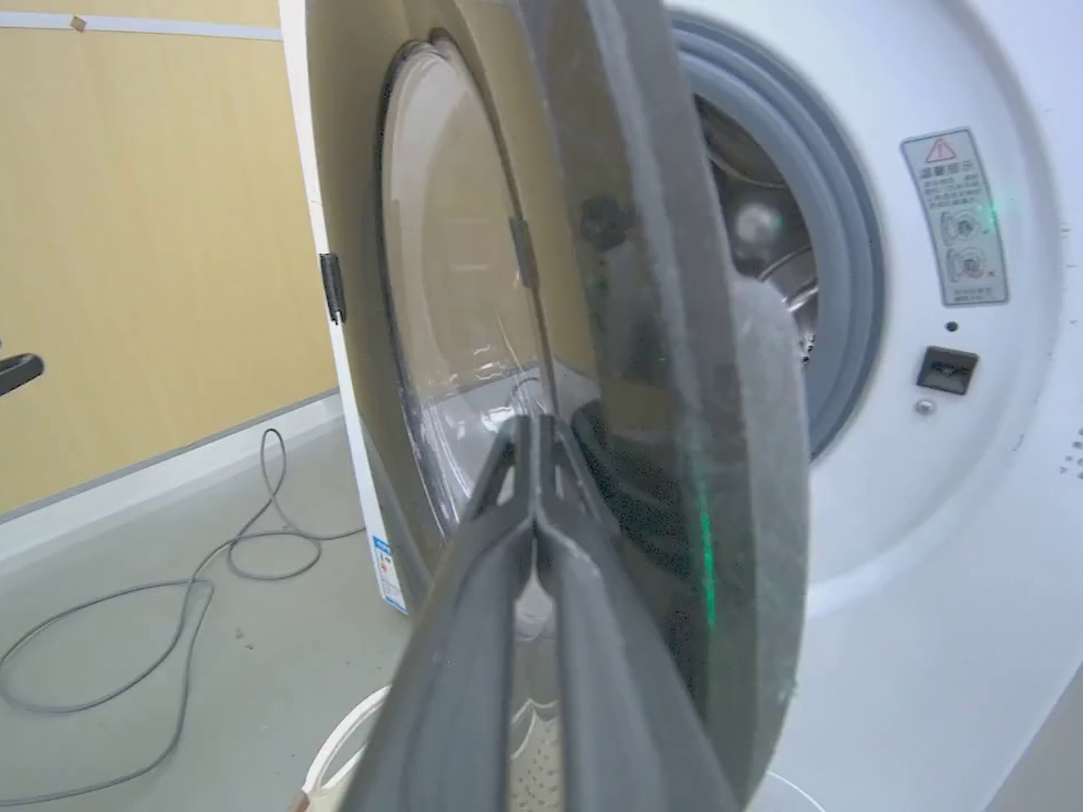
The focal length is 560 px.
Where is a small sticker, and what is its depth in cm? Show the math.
Location: (947, 167)
Endpoints: (936, 134), (982, 304)
Span in the image = √((982 - 936)² + (304 - 134)²) = 176 px
Physical span ≈ 8.2 cm
Depth = focal length · physical span / span in the image = 560 · 8.2 / 176 = 26.1 cm
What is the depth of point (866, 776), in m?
0.38
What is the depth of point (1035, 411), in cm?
24.6
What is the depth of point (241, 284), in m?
1.03
